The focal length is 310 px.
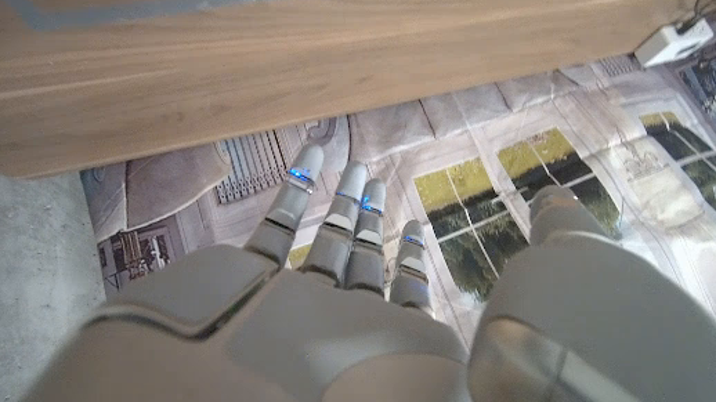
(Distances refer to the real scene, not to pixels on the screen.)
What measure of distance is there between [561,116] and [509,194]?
22.0 centimetres

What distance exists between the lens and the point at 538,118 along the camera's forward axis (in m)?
0.658

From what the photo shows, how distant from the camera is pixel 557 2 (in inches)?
20.88

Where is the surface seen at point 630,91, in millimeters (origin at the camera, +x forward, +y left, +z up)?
(703, -655, 241)

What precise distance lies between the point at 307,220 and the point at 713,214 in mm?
791

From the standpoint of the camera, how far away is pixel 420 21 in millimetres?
485

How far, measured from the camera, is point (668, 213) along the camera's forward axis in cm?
54.7

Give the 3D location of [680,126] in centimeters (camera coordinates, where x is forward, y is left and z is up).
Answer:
(67.2, -75.4, 16.1)

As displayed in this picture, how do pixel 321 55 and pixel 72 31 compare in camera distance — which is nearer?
pixel 72 31

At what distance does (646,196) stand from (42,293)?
42.77 inches

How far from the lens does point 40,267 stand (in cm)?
54.5

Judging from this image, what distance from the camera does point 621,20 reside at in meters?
0.623

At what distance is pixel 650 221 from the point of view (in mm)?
538

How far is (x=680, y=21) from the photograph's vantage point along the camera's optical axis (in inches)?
26.98

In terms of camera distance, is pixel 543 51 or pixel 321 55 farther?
pixel 543 51

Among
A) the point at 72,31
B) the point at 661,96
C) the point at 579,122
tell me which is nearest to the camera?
the point at 72,31

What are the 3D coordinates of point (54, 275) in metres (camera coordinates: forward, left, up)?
(0.566, 0.519, -0.122)

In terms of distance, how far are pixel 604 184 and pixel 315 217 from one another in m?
0.568

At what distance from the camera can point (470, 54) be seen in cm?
58.8

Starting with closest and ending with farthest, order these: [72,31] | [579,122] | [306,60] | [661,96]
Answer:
[72,31], [306,60], [579,122], [661,96]

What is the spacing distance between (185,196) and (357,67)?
0.374 metres

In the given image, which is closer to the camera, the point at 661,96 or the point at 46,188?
the point at 46,188

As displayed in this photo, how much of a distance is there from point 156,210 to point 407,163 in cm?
46.3
